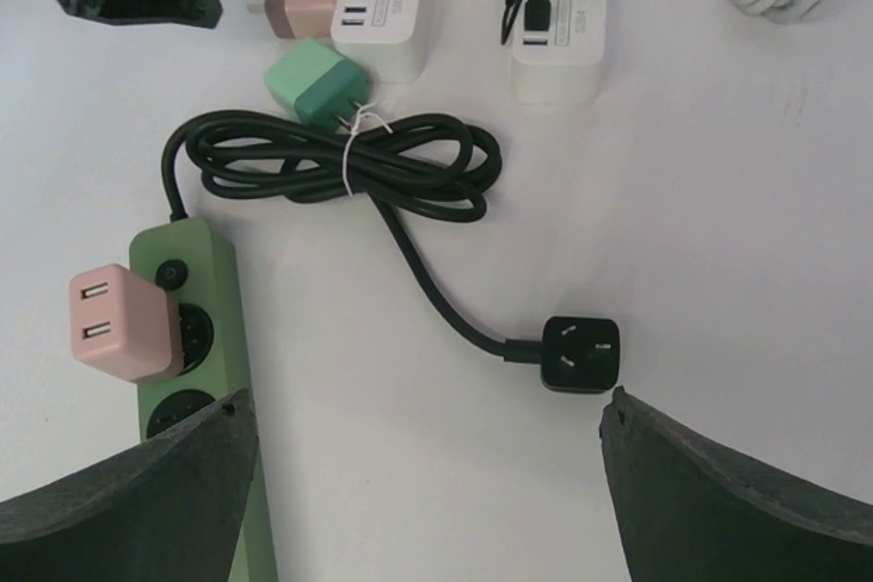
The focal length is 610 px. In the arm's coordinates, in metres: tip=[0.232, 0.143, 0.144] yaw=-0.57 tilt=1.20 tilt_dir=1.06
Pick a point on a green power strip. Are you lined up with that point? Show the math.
Green power strip: pixel (201, 283)
Where the gripper would land if lowered vertically: (471, 460)
Gap right in the picture ≈ -0.130 m
Gap up in the picture ≈ 0.084 m
Picture right, in the arm's axes = (cos(yaw), sin(yaw)) = (cos(-0.57), sin(-0.57)) = (0.842, -0.540)
Picture up, in the arm's axes = (-sin(yaw), cos(yaw)) = (0.540, 0.842)
Move = gap right × picture right + gap up × picture up = -0.130 × (0.842, -0.540) + 0.084 × (0.540, 0.842) = (-0.064, 0.141) m
New position = tip + move = (0.232, 0.143) + (-0.064, 0.141) = (0.168, 0.284) m
Distance to move = √((-0.064)² + 0.141²) = 0.155 m
Lined up (within 0.02 m)? 0.155 ≥ 0.02, so no
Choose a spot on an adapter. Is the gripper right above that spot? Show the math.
Adapter: pixel (556, 59)
Where the gripper would land if lowered vertically: (471, 460)
Gap right in the picture ≈ 0.050 m
Gap up in the picture ≈ 0.204 m
Picture right, in the arm's axes = (cos(yaw), sin(yaw)) = (cos(-0.57), sin(-0.57)) = (0.842, -0.540)
Picture up, in the arm's axes = (-sin(yaw), cos(yaw)) = (0.540, 0.842)
Move = gap right × picture right + gap up × picture up = 0.050 × (0.842, -0.540) + 0.204 × (0.540, 0.842) = (0.152, 0.145) m
New position = tip + move = (0.232, 0.143) + (0.152, 0.145) = (0.384, 0.288) m
Distance to move = √(0.152² + 0.145²) = 0.210 m
Lined up (within 0.02 m)? 0.210 ≥ 0.02, so no
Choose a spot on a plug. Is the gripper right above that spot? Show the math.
Plug: pixel (127, 340)
Where the gripper would land if lowered vertically: (471, 460)
Gap right in the picture ≈ -0.132 m
Gap up in the picture ≈ 0.041 m
Picture right, in the arm's axes = (cos(yaw), sin(yaw)) = (cos(-0.57), sin(-0.57)) = (0.842, -0.540)
Picture up, in the arm's axes = (-sin(yaw), cos(yaw)) = (0.540, 0.842)
Move = gap right × picture right + gap up × picture up = -0.132 × (0.842, -0.540) + 0.041 × (0.540, 0.842) = (-0.089, 0.106) m
New position = tip + move = (0.232, 0.143) + (-0.089, 0.106) = (0.143, 0.249) m
Distance to move = √((-0.089)² + 0.106²) = 0.138 m
Lined up (within 0.02 m)? 0.138 ≥ 0.02, so no
